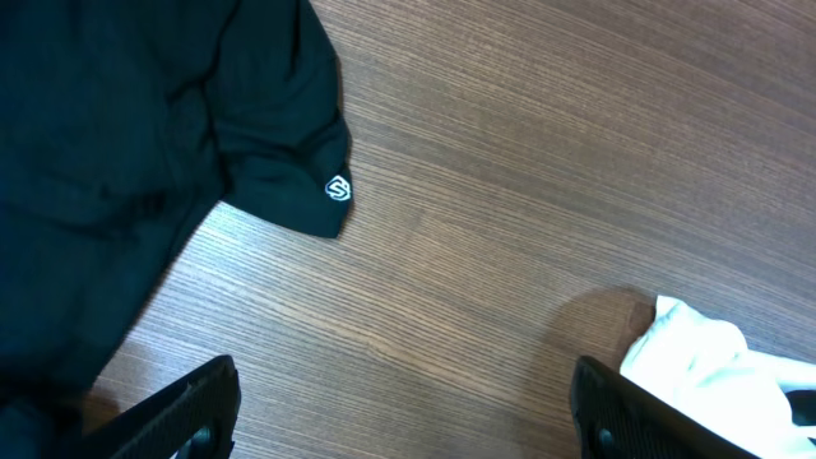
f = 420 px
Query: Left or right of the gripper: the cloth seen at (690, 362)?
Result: Right
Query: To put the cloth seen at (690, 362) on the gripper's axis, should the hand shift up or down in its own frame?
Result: Down
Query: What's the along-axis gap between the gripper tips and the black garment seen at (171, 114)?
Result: About 16.9 centimetres
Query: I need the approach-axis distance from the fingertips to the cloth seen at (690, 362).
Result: About 14.2 centimetres
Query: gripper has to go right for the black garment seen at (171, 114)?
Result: No
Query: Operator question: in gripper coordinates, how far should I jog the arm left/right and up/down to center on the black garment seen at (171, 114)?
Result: 13.5 centimetres left, then 2.9 centimetres up
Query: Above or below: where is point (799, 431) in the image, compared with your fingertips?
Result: Below
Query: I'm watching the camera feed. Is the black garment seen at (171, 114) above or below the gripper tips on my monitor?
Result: Above
